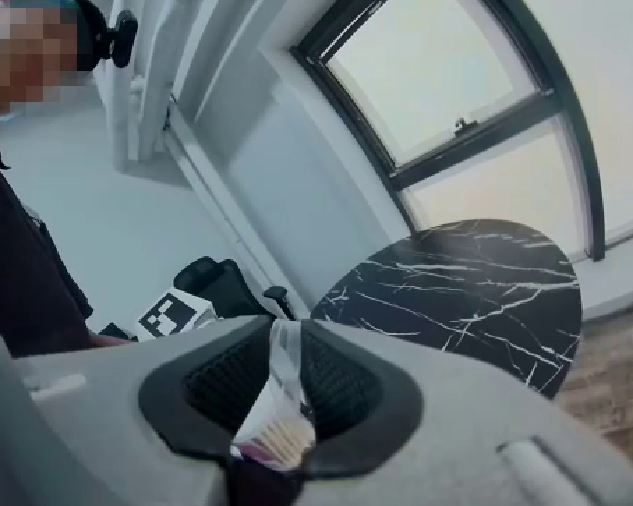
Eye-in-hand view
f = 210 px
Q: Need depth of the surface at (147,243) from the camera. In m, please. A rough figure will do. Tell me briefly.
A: From where the picture was taken, the surface at (147,243) is about 1.15m away.
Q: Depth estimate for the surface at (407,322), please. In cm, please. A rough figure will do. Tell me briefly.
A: From the viewpoint of this photo, the surface at (407,322) is 53cm away.
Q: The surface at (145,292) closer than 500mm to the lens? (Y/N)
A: N
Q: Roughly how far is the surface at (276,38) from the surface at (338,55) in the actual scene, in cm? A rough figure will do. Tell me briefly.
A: Between the surface at (276,38) and the surface at (338,55), the distance is 32cm.
